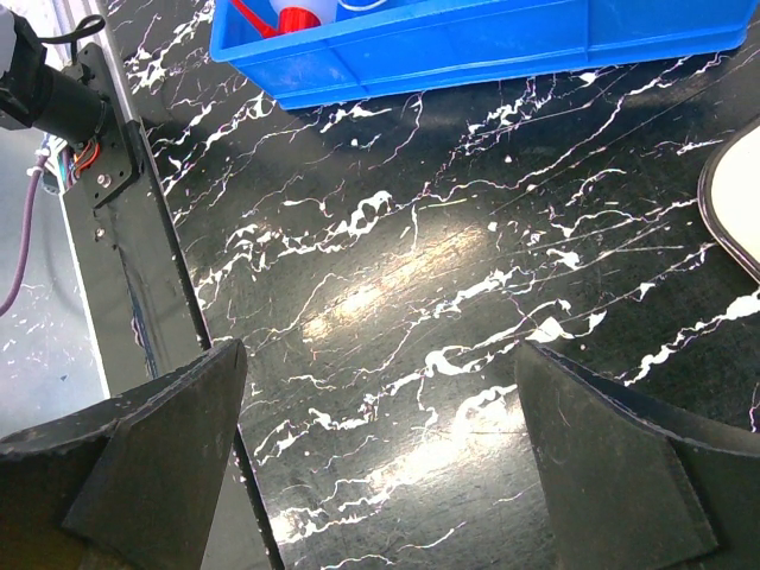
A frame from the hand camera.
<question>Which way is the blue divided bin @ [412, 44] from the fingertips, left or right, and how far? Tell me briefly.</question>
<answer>Maybe 0.021 meters to the right.</answer>
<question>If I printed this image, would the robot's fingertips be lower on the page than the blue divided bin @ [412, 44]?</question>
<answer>Yes.</answer>
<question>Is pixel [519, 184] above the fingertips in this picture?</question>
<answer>Yes.</answer>
